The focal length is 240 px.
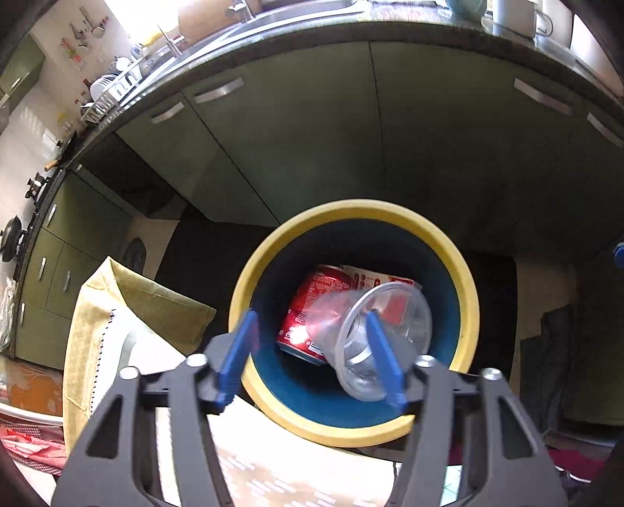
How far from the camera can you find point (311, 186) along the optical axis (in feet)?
2.110

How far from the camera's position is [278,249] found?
25.0 centimetres

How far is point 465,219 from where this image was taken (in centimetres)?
56.3

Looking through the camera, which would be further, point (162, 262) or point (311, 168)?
point (162, 262)

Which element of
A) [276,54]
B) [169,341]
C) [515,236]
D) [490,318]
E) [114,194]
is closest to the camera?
[276,54]

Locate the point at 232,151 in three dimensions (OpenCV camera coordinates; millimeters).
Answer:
(-203, -274, 566)

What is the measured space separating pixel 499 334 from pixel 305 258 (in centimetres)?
78.5

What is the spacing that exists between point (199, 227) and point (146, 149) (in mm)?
605

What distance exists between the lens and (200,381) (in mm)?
68

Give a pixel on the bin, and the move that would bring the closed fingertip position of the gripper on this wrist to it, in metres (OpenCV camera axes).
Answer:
(466, 284), offset (0.135, -0.010, 0.043)

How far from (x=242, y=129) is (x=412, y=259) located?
1.508 ft

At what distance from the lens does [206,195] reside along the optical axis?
844 millimetres

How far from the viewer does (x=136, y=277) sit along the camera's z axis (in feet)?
1.067

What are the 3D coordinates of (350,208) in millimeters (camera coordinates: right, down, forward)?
(41, -47, 237)

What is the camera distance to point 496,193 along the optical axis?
42.6cm

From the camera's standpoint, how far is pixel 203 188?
2.617 ft

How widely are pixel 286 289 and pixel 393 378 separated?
21.1 cm

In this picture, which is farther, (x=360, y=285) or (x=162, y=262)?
(x=162, y=262)
